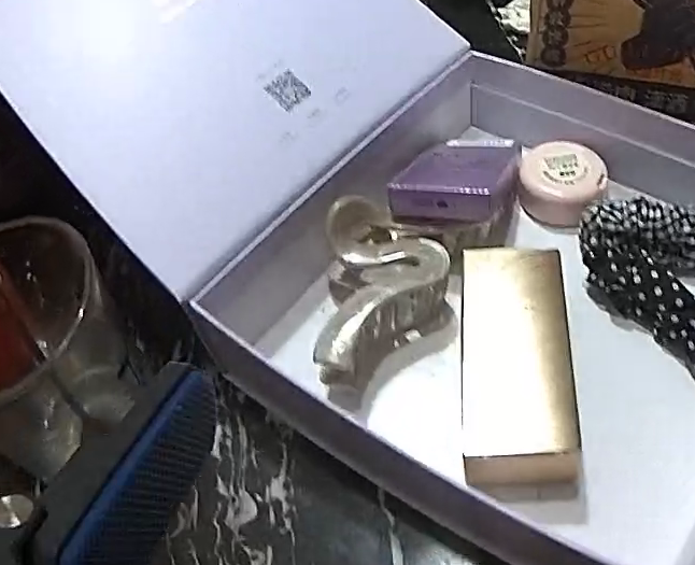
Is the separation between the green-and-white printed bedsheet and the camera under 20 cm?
I don't see the green-and-white printed bedsheet anywhere in the frame.
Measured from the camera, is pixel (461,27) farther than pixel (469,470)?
Yes.
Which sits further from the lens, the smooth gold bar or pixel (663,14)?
Pixel (663,14) sits farther back.
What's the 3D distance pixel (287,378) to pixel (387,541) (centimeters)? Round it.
8 cm or so.
